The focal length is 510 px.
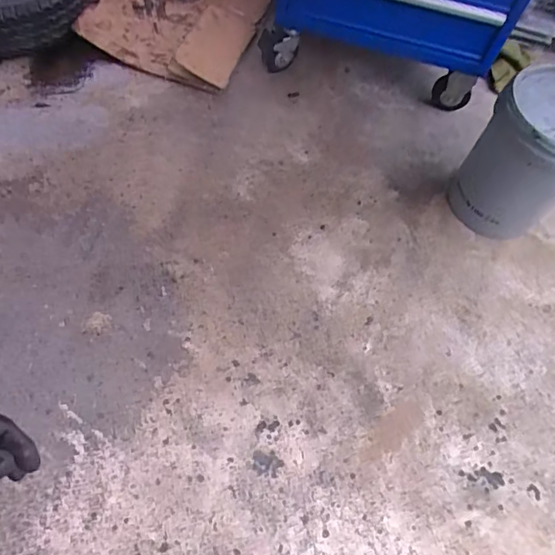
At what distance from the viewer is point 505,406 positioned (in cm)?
124.4

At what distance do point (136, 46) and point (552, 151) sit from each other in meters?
1.276

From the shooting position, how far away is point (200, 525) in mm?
1042

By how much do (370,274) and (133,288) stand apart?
0.621m

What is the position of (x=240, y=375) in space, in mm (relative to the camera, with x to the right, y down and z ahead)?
(-90, 234, 1201)

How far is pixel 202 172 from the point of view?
1.463 meters

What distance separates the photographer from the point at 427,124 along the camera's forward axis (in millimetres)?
1604

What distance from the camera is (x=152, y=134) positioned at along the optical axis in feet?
4.919

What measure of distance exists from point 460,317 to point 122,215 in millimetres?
928

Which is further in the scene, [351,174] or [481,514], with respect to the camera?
[351,174]

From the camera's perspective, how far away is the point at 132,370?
3.848 ft

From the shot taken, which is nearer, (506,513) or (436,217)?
(506,513)

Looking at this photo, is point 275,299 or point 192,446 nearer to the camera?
point 192,446

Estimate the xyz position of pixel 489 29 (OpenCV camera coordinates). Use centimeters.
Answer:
(57.0, -66.7, 140.1)

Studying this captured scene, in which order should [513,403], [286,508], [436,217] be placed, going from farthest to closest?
[436,217]
[513,403]
[286,508]

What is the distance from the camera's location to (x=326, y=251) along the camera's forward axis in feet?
4.564

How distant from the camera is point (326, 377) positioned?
1.222 metres

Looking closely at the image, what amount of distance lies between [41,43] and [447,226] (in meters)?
1.329

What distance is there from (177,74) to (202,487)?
1.204m

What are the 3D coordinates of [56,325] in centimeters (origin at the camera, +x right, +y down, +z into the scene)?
(-53.3, 11.6, 119.9)

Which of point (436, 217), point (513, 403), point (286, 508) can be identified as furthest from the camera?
point (436, 217)

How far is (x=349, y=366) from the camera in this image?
123.7 cm

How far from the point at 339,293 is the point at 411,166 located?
0.481 metres
